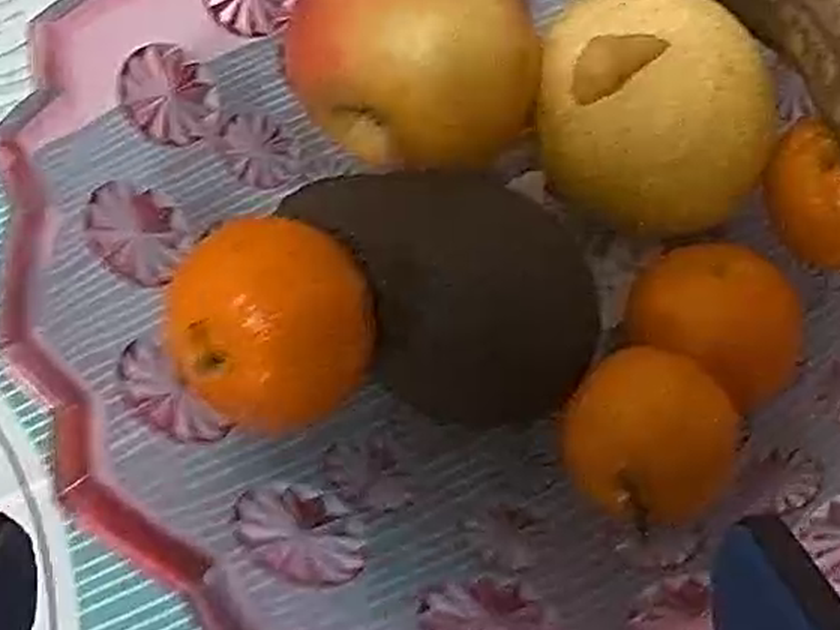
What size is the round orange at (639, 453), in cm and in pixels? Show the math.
Actual span: about 3.6 cm
Edge pixels: (601, 508), (701, 367)
Apparent span = sqrt((701 - 601)^2 + (508 - 367)^2) = 173 px
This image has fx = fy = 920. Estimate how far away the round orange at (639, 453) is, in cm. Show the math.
Distance = focal length * actual span / apparent span = 920 * 3.6 / 173 = 19.1 cm
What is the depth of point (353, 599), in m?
0.17
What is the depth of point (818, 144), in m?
0.21
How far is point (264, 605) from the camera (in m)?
0.15
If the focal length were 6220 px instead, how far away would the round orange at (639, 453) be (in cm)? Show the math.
Distance = focal length * actual span / apparent span = 6220 * 3.6 / 173 = 129.4 cm
